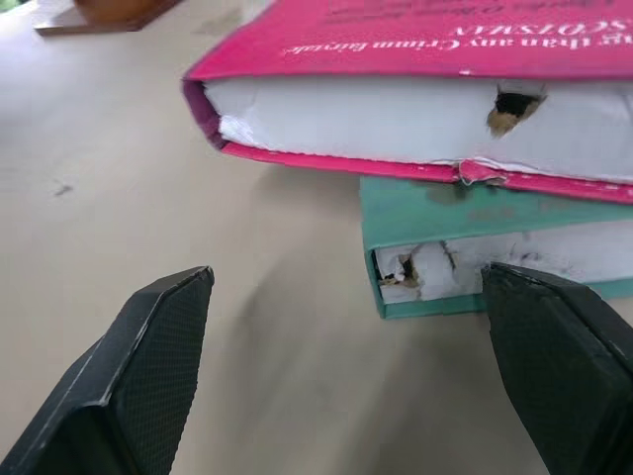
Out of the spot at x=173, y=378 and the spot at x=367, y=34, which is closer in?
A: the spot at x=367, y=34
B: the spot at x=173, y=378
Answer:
B
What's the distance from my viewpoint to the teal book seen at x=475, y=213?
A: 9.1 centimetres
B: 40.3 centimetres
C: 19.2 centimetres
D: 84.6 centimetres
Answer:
A
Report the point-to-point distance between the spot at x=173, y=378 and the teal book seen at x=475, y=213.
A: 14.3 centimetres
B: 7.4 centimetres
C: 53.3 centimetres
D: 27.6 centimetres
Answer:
B
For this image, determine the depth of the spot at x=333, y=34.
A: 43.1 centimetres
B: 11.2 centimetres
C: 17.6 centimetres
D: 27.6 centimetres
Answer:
B
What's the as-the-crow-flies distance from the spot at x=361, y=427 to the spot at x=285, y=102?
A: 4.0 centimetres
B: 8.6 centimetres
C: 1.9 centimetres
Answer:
B
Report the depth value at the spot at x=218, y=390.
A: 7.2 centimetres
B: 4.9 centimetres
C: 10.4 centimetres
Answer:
C
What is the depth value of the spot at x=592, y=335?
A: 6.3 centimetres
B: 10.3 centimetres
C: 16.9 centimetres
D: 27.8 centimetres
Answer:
A
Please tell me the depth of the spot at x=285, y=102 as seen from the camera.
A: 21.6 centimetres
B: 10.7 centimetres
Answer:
B
